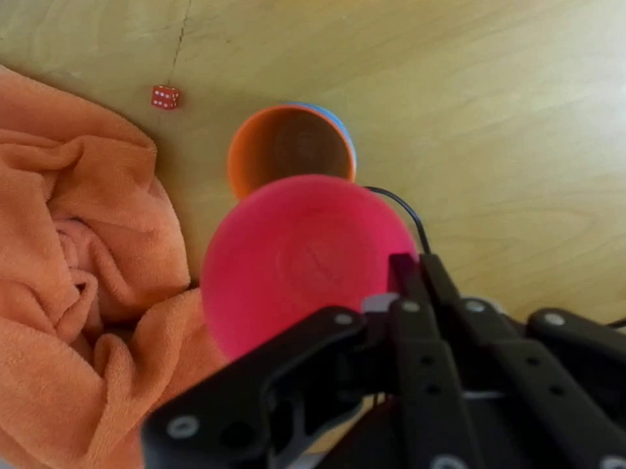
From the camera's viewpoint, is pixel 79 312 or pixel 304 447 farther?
pixel 79 312

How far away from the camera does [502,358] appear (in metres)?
0.097

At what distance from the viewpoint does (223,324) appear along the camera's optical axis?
171 mm

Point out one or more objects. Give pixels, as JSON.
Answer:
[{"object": "orange cup", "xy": [245, 153]}, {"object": "pink cup", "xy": [310, 253]}]

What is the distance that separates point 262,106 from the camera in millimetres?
376

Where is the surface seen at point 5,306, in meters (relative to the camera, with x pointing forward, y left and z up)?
(0.343, 0.216, -0.051)

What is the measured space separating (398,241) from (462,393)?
0.085m

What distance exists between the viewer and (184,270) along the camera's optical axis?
0.422 meters

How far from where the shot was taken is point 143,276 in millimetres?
414

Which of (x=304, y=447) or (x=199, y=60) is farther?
(x=199, y=60)

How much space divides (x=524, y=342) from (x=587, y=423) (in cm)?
2.7

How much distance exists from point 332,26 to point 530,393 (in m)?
0.320

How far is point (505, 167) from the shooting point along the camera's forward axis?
36.8cm

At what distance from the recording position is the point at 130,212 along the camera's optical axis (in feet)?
1.225

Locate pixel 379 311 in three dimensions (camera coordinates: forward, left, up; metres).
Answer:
(0.134, -0.019, -0.022)

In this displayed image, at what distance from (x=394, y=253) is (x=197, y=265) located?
0.298 meters

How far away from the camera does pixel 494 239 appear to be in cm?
38.9

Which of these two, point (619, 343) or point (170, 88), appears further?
point (170, 88)
